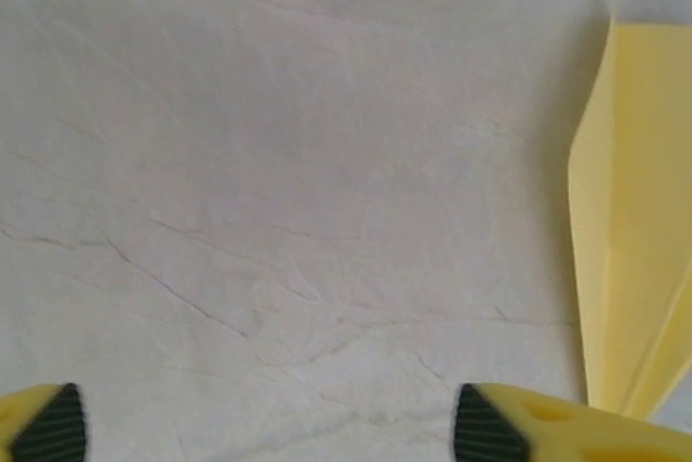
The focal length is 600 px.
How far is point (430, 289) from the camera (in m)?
0.245
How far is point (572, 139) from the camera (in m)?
0.275
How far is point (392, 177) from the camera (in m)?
0.246
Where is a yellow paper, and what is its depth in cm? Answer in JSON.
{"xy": [663, 149], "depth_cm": 26.5}
